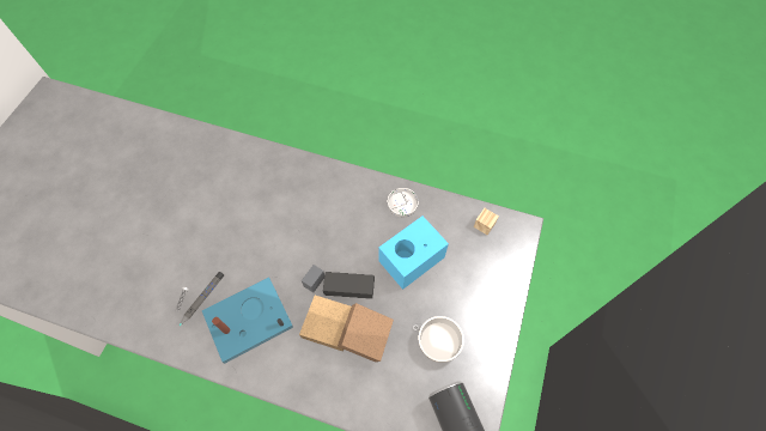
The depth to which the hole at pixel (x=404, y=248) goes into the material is 54mm.
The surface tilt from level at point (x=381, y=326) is 23°.
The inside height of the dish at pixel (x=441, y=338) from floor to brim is 24mm.
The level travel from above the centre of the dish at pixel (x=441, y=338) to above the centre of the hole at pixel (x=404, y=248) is 174mm.
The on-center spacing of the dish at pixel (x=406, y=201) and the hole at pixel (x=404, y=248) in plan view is 135mm.
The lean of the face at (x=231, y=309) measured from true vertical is 90°.
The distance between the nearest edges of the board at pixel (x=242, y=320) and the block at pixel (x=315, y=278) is 52mm.
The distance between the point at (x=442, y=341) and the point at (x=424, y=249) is 176mm.
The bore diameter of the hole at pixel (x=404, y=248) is 39mm.
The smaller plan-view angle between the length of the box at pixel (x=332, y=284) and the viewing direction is 86°.
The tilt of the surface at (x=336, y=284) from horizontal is 0°.
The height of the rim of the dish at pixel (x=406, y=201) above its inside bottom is 12mm.
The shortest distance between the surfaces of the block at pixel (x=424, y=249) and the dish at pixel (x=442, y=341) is 82mm.
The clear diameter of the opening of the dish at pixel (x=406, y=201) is 63mm.
